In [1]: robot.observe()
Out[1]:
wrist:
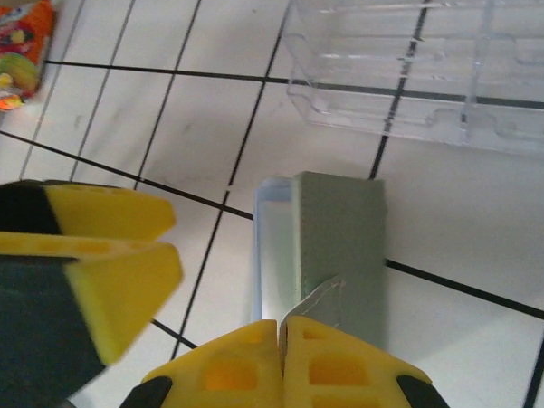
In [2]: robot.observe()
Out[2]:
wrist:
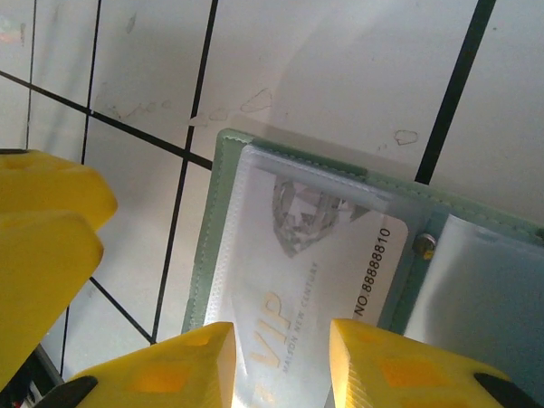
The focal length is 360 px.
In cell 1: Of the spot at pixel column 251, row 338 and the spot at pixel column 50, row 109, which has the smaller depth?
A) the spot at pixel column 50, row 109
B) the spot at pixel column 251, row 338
B) the spot at pixel column 251, row 338
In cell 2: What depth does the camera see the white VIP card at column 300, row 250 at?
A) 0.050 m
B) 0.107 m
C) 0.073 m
B) 0.107 m
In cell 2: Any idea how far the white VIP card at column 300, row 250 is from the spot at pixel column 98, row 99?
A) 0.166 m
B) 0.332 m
A) 0.166 m
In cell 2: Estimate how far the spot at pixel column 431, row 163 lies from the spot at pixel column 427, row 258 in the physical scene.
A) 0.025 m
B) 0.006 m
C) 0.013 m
A) 0.025 m
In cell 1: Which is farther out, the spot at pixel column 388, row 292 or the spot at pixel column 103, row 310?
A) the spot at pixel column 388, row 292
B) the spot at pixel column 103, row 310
A) the spot at pixel column 388, row 292
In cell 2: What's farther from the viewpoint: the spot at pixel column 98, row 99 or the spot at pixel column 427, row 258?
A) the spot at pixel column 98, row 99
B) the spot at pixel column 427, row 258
A) the spot at pixel column 98, row 99
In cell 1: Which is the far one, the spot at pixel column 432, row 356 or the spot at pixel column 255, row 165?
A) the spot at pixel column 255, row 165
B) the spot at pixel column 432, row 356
A) the spot at pixel column 255, row 165
